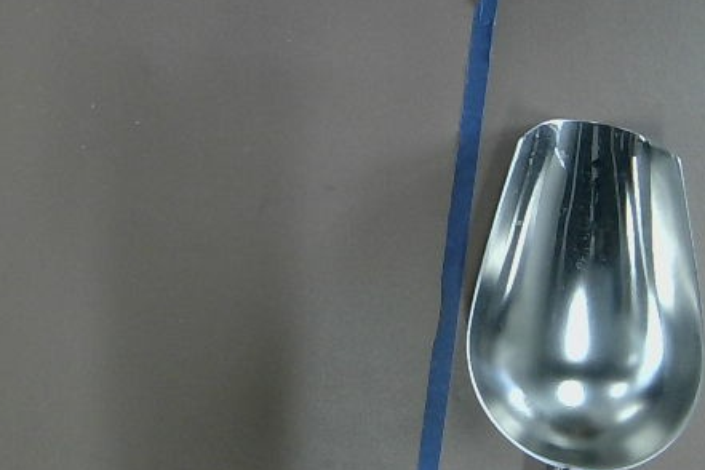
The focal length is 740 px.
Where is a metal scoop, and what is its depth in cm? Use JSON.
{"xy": [585, 352], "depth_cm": 32.8}
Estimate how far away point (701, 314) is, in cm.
32.6
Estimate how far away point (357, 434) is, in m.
0.358
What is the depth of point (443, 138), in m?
0.348
